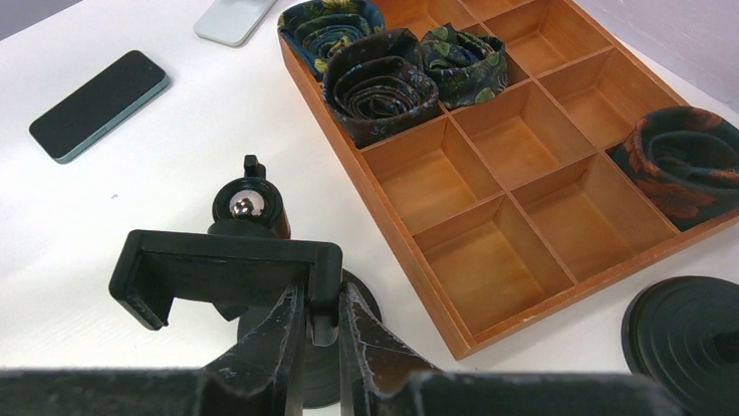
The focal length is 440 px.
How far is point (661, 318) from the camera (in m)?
0.309
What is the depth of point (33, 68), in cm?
50.1
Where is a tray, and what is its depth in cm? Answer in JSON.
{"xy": [514, 216], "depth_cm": 32.8}
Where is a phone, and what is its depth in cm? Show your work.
Position in the image: (130, 82)
Endpoints: (43, 148), (154, 63)
Apparent size = √((154 − 43)² + (148 − 63)²) = 140 px
Actual size ≈ 14.5 cm
Depth = focal length × actual size ÷ apparent size = 440 × 14.5 ÷ 140 = 45.6 cm
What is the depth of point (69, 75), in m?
0.490
